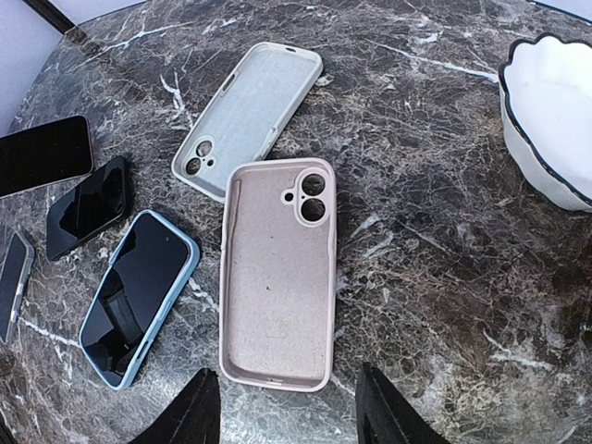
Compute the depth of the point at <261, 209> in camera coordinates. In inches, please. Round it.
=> 9
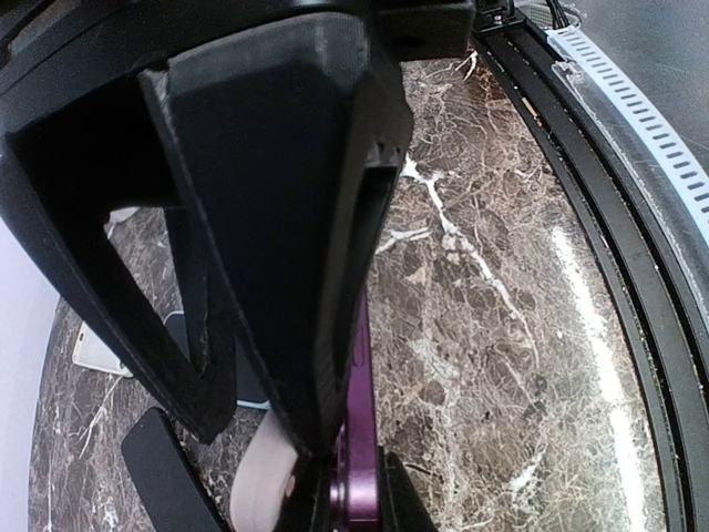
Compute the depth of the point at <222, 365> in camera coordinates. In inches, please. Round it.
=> 4
